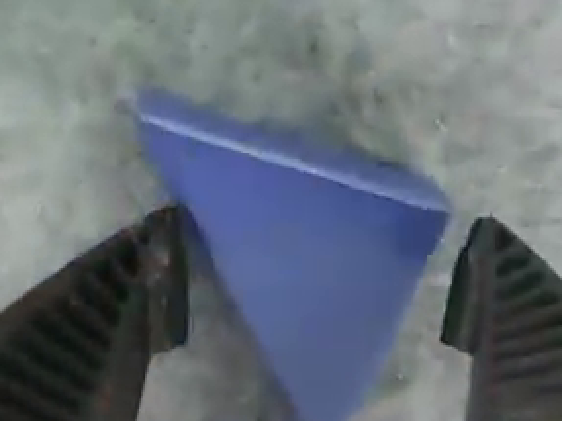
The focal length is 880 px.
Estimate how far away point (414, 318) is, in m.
0.142
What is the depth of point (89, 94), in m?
0.118
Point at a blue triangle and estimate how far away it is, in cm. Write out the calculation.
Position in the image: (298, 216)
Endpoints: (221, 279), (409, 170)
Size in pixels = √((409 - 221)² + (279 - 170)²) = 217 px
Real size ≈ 3.2 cm
Depth = focal length × real size / size in pixels = 880 × 3.2 / 217 = 13.0 cm
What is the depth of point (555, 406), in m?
0.090
